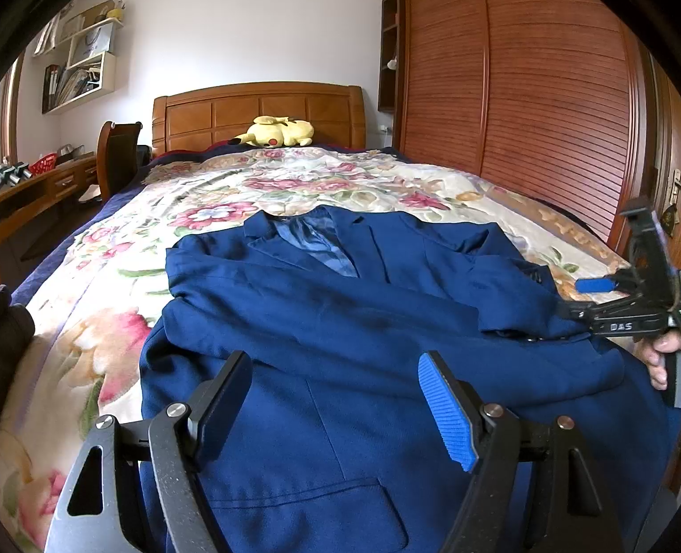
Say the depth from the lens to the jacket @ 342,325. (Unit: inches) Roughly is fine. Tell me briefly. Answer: Roughly 8 inches.
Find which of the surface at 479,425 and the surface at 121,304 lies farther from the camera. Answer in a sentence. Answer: It would be the surface at 121,304.
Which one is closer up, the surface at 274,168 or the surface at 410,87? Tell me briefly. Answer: The surface at 274,168, it seems.
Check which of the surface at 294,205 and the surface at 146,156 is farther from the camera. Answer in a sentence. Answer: The surface at 146,156 lies farther out.
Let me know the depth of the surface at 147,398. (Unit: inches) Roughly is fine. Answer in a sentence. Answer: It's roughly 6 inches from the lens.
